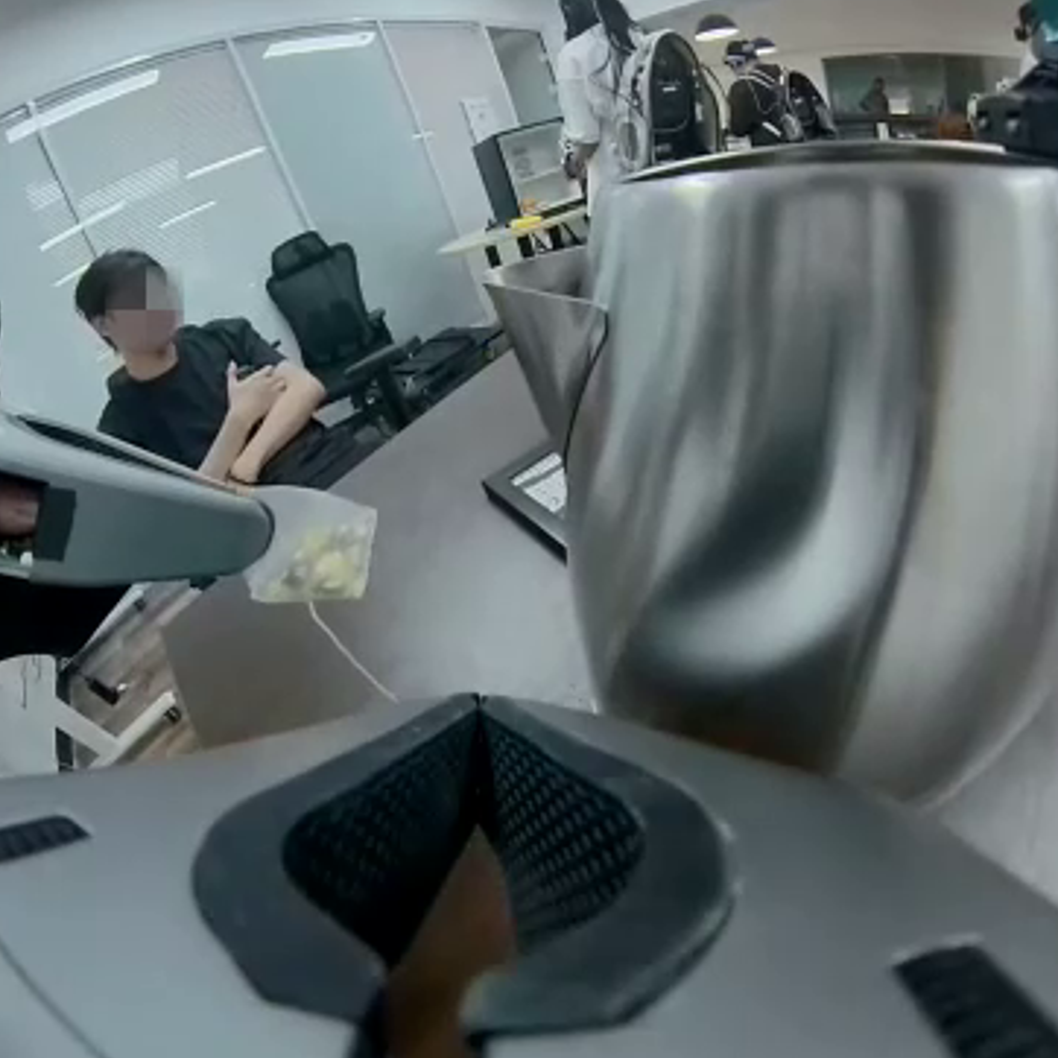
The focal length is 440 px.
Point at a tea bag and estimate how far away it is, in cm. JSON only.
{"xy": [311, 545], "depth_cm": 15.6}
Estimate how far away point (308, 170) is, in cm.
224.8
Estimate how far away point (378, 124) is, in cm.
245.8
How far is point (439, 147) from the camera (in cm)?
281.1
